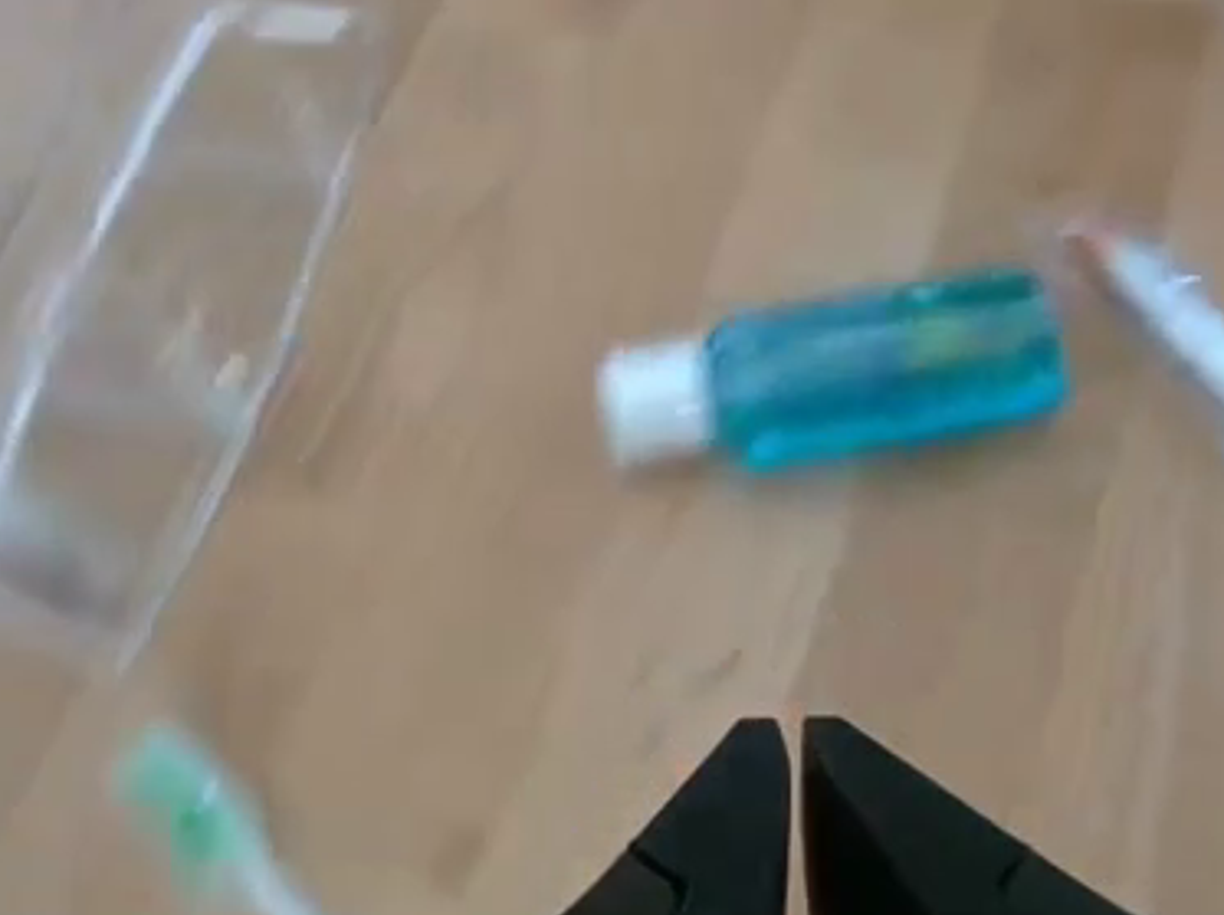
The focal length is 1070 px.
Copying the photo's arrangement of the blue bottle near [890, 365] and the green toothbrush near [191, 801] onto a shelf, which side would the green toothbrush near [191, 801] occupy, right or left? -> left
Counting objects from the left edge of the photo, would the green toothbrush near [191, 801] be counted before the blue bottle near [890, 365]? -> yes
